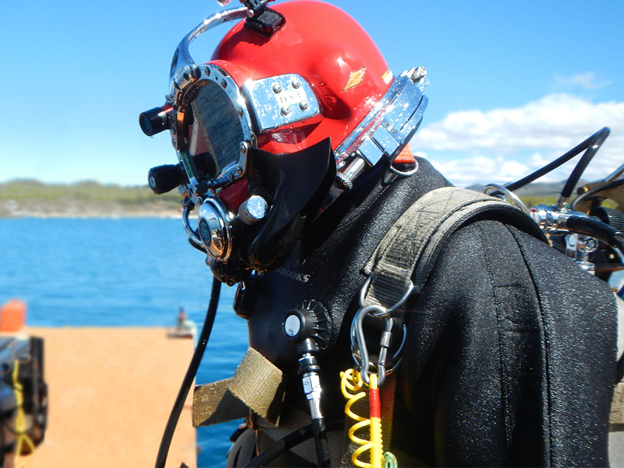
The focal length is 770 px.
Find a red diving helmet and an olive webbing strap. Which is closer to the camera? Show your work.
Red diving helmet: pixel (277, 128), depth ≈ 82.2 cm
Olive webbing strap: pixel (427, 239), depth ≈ 71.4 cm
Compare the depths: 71.4 < 82.2
Answer: olive webbing strap
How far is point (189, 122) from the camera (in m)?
0.95
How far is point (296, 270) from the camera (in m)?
0.86
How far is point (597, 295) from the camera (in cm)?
67.3
